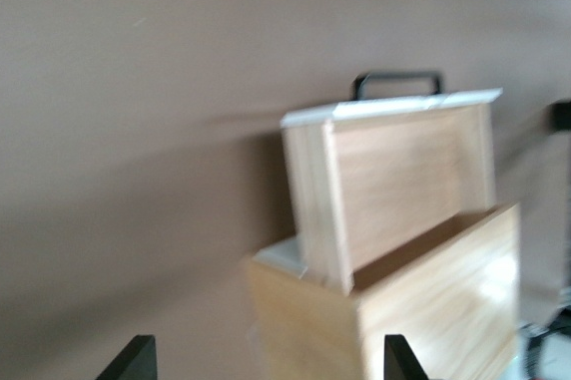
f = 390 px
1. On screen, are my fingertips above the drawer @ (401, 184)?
no
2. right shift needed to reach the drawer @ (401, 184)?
yes
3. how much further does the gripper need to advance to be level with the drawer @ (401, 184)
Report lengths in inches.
16.0 in
